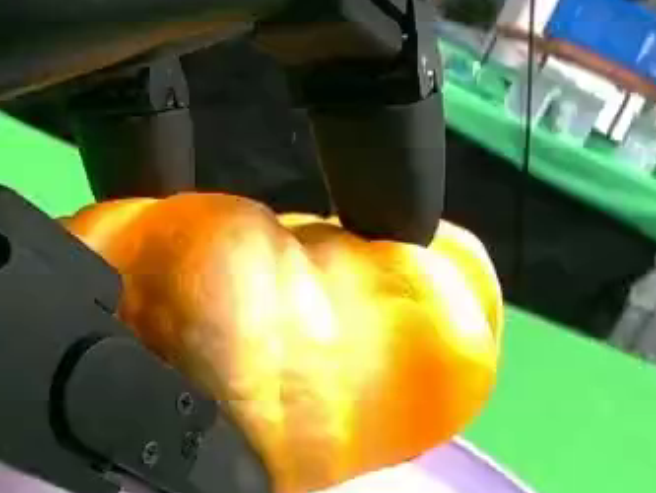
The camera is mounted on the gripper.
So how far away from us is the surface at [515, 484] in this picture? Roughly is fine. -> 272 millimetres
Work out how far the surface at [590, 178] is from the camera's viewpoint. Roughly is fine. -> 874 millimetres
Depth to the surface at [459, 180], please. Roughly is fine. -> 872 millimetres
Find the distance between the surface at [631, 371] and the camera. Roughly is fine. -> 522 millimetres
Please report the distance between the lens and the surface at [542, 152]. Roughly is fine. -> 868 millimetres
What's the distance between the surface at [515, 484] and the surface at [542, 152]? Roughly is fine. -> 649 millimetres
